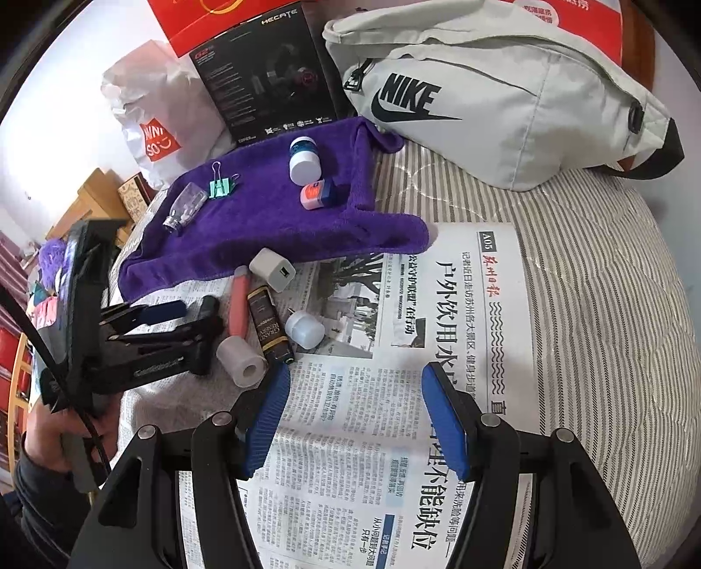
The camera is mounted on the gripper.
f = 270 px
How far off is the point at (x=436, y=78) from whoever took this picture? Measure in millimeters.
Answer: about 196 millimeters
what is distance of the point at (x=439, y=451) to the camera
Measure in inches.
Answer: about 5.2 inches
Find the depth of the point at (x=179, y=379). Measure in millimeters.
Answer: about 208 millimeters
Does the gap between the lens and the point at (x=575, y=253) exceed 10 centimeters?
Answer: yep
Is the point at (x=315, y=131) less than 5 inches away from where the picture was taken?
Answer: nope
